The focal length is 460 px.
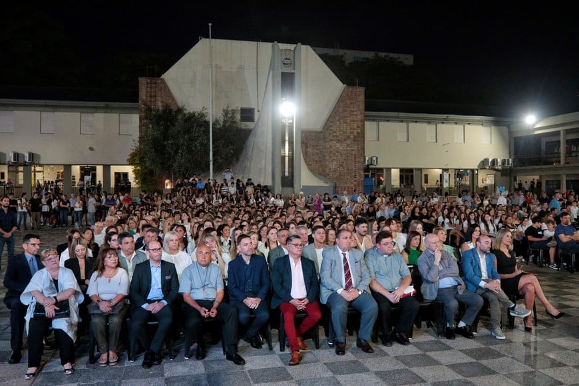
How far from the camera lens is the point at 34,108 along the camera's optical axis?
2719 centimetres

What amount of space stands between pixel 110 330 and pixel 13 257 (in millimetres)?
1620

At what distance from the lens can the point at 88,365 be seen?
502 cm

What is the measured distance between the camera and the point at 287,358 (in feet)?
17.2

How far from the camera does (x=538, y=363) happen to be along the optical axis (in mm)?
4969

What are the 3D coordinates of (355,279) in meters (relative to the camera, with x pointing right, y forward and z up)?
(0.85, 5.95, -1.12)

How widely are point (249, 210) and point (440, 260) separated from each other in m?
8.00

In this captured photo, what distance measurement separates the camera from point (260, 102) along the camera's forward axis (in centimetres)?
2761

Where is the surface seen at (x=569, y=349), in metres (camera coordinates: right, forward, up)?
(3.26, 5.38, -1.82)

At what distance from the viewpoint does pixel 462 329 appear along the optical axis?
5.97 m

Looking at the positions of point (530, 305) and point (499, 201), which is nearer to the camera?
point (530, 305)

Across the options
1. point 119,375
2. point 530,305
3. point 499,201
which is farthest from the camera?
point 499,201

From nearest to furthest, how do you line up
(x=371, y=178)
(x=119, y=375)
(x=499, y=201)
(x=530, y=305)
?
(x=119, y=375), (x=530, y=305), (x=499, y=201), (x=371, y=178)

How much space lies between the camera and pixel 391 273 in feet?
20.0

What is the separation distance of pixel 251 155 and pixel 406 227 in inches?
512

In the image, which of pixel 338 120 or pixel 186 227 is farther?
pixel 338 120

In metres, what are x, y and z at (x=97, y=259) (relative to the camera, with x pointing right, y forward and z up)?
(-2.31, 5.57, -0.81)

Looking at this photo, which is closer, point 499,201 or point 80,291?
point 80,291

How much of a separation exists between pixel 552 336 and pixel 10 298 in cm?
665

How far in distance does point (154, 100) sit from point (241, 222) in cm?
1891

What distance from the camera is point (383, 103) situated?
33.0 m

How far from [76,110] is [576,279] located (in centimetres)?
2686

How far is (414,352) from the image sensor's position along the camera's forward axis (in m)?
5.39
